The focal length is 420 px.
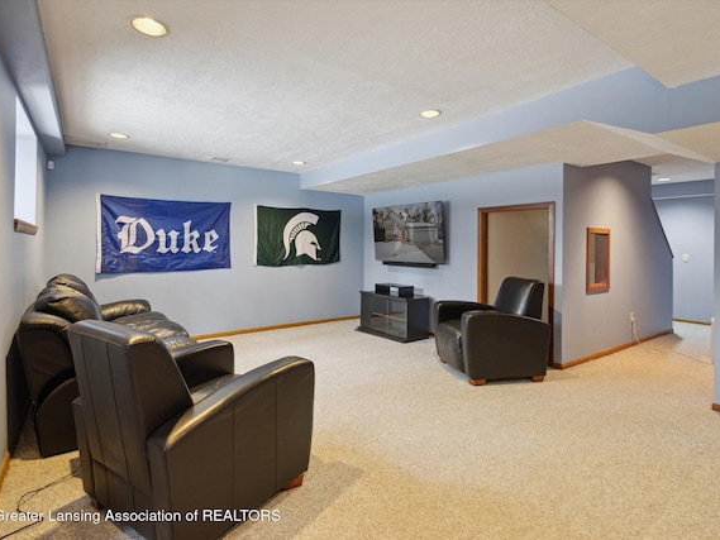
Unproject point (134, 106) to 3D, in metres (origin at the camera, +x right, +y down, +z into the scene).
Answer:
(-1.82, -1.32, 3.35)

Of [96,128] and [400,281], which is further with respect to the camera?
[400,281]

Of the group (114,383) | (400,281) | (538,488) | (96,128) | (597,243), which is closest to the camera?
(114,383)

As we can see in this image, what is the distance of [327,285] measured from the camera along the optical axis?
6783 mm

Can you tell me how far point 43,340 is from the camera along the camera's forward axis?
234cm

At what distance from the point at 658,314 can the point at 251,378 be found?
610 centimetres

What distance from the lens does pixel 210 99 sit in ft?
10.4

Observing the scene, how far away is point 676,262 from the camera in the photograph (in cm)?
729

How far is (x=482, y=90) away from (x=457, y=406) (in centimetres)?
236

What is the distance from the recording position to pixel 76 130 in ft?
13.2

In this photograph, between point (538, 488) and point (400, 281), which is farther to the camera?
point (400, 281)

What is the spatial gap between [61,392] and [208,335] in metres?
3.20

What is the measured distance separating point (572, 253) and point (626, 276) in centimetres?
134

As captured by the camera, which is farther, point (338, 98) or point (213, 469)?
point (338, 98)

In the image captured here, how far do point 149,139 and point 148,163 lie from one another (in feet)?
2.80

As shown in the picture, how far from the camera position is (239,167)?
19.1 ft

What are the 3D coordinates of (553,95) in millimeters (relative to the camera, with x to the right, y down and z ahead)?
(1392, -1256, 2997)

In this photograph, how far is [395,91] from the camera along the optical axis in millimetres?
3002

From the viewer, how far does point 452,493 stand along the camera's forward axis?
2098 mm

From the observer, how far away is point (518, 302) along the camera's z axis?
4.17 meters

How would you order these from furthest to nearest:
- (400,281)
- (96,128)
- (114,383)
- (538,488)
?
(400,281), (96,128), (538,488), (114,383)

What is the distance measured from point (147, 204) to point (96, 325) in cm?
390

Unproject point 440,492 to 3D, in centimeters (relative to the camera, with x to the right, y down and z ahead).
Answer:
(41, 113, 211)
